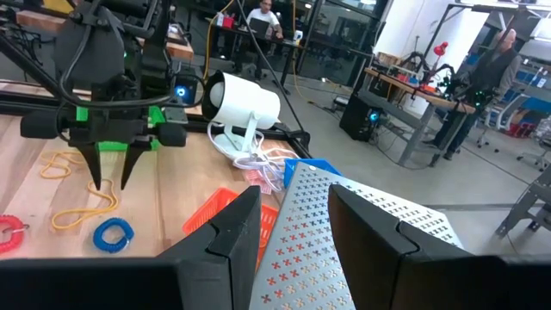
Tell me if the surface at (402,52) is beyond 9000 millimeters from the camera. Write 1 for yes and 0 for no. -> 0
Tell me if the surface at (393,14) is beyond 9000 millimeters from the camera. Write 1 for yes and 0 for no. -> 0
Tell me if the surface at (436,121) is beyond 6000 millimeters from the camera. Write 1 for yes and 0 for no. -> 0
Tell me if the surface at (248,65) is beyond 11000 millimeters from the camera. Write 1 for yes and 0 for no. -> 0
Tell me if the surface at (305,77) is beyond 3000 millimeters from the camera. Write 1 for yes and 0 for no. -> 1
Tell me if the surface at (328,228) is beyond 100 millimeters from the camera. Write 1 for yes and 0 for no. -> 1
